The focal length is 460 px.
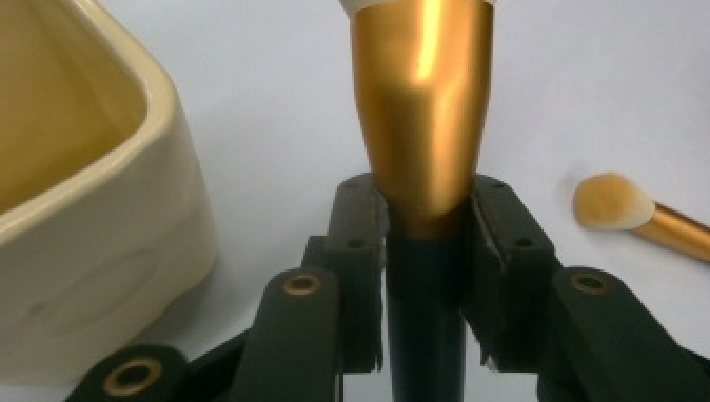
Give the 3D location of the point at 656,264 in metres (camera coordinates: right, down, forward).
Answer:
(0.159, 0.033, 0.233)

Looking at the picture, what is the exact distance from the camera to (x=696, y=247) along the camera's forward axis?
22.5 cm

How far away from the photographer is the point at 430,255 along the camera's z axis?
0.257ft

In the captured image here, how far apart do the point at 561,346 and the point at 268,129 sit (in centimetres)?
18.8

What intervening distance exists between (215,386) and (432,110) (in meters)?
0.051

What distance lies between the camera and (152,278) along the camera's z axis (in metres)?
0.146

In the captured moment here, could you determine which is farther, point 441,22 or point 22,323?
point 22,323

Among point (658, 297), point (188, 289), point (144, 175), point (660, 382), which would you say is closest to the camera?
point (660, 382)

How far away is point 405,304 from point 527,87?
0.228 meters

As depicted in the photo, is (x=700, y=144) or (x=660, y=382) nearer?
(x=660, y=382)

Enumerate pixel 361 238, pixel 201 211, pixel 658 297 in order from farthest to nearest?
1. pixel 658 297
2. pixel 201 211
3. pixel 361 238

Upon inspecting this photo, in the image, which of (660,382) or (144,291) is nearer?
(660,382)

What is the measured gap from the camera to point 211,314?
0.189 m

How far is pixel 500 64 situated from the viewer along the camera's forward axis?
274mm

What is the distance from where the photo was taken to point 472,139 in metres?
0.074

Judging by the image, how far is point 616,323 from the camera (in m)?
0.057

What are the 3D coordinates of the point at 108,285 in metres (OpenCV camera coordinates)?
(-0.066, 0.022, 0.126)

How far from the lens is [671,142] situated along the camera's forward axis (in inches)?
10.69

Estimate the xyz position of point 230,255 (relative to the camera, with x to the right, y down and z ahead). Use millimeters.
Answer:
(-53, 23, 200)

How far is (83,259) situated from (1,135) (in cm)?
8.1

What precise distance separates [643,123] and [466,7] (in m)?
0.264

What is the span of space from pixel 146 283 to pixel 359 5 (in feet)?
0.371

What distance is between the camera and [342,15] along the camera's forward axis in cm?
26.8
